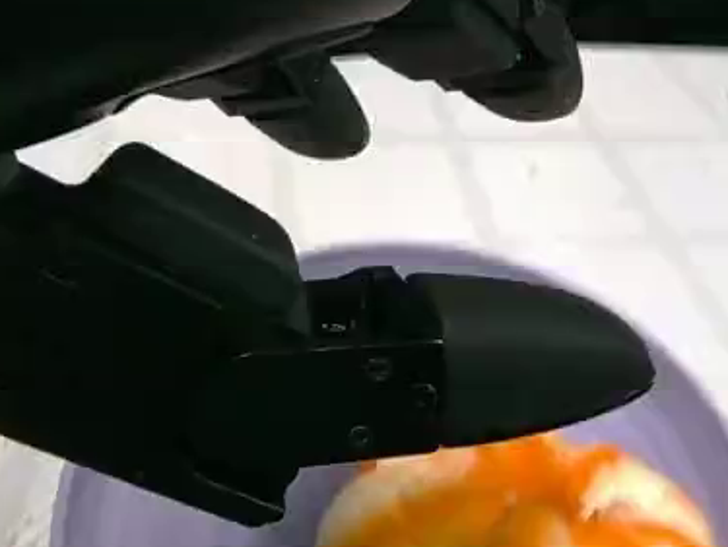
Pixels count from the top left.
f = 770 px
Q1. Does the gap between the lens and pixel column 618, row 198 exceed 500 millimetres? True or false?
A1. false

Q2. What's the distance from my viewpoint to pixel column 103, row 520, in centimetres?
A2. 21.7 centimetres

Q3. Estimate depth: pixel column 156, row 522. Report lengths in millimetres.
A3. 226 millimetres

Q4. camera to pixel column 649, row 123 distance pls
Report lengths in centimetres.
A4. 42.7 centimetres

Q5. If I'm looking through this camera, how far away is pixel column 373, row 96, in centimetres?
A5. 43.1 centimetres

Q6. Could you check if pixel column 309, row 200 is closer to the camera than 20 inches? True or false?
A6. true

